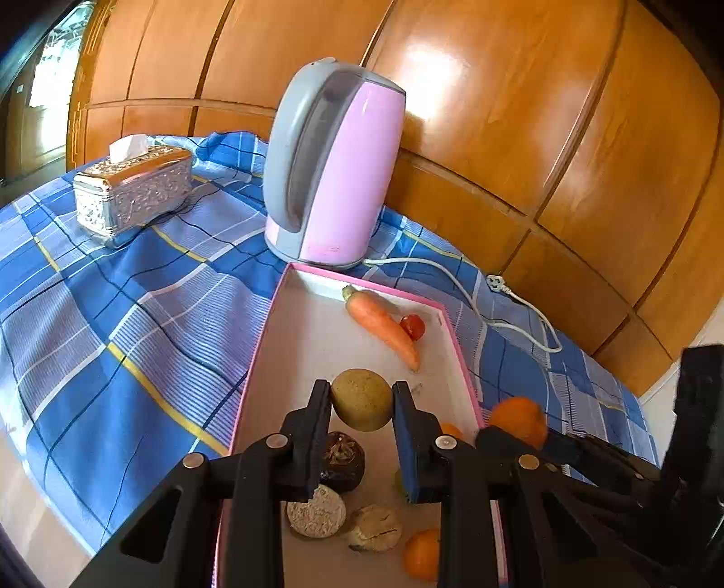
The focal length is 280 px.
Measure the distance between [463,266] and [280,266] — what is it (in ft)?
1.073

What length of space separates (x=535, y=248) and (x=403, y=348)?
1.260 ft

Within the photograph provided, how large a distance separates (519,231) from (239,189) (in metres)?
0.524

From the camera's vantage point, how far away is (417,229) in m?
0.475

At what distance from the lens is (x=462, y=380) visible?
0.817ft

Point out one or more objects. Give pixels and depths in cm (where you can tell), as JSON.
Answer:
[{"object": "blue plaid cloth", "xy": [113, 294]}, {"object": "tan-brown round fruit", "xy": [362, 400], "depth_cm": 10.8}, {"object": "pink-rimmed tray", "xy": [265, 343], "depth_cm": 21.3}]

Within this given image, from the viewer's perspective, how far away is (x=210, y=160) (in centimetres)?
49.0

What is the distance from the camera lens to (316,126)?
0.727 feet

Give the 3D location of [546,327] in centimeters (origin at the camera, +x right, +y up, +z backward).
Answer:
(36.8, -2.5, -45.7)

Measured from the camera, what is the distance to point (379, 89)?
0.209 meters

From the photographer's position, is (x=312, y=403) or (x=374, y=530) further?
(x=374, y=530)

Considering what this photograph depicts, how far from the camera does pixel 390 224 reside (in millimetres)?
481

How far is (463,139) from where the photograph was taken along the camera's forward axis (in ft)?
1.255

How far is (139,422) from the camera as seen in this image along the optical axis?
13.5 cm

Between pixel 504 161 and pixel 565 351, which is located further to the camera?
pixel 565 351

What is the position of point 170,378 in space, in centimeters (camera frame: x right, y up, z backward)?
(-14.3, -4.8, -17.2)

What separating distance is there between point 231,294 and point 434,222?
1.244ft

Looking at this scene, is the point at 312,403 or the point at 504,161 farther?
the point at 504,161
